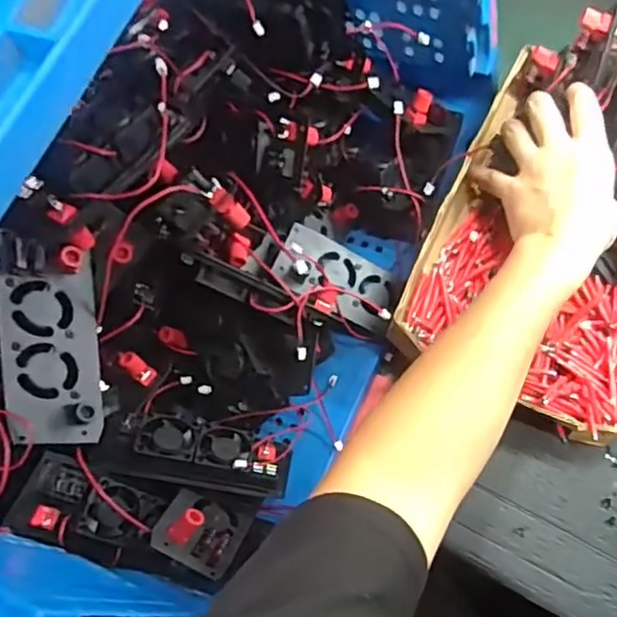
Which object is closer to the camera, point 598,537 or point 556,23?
point 598,537

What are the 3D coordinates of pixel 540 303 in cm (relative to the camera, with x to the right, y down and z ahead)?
(16.2, -0.3, 41.6)

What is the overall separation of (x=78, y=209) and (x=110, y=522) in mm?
209

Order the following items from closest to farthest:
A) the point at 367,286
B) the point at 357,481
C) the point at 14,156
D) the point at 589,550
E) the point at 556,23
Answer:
1. the point at 14,156
2. the point at 357,481
3. the point at 589,550
4. the point at 367,286
5. the point at 556,23

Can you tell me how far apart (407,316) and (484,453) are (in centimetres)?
17.0

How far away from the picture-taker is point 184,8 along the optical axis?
563mm

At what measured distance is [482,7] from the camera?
1.848ft

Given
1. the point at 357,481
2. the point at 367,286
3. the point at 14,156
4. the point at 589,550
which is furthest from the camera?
the point at 367,286

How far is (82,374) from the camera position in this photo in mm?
475

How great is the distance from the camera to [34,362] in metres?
0.459

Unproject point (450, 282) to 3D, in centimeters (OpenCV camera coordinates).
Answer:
(12.7, -2.0, 54.1)

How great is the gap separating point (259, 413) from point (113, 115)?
227 mm

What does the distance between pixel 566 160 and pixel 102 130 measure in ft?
1.065

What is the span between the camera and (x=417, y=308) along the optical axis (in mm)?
541

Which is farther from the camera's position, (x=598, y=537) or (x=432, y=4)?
(x=432, y=4)

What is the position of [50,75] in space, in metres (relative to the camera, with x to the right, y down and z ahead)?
(-0.075, -0.068, 0.233)

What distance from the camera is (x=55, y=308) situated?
474 mm

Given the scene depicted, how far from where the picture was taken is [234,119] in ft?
1.901

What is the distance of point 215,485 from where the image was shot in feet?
1.599

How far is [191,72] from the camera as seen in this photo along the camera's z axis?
0.539 m

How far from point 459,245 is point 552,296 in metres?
0.148

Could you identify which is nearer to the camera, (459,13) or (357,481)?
(357,481)

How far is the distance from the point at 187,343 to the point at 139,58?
0.215m
